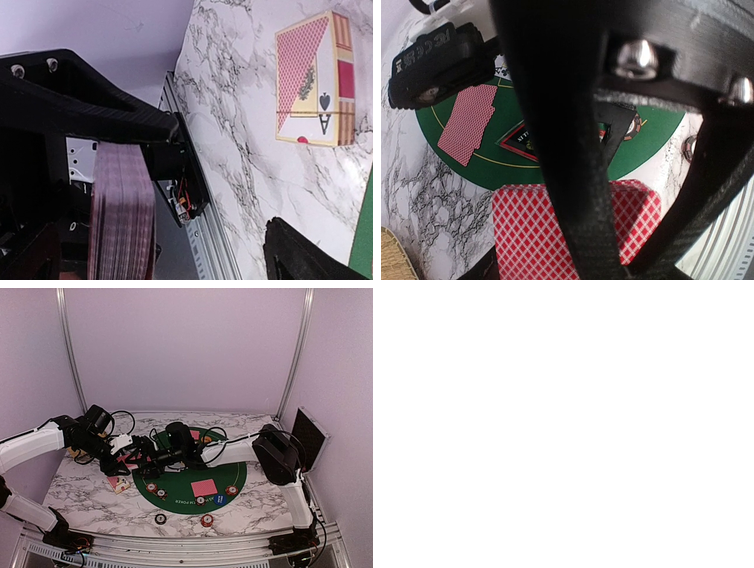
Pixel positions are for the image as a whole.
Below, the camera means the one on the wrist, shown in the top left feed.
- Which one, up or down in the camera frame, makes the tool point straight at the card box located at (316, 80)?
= up
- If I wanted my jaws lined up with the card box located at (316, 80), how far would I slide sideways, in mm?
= 105 right
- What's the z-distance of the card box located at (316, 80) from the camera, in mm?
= 153
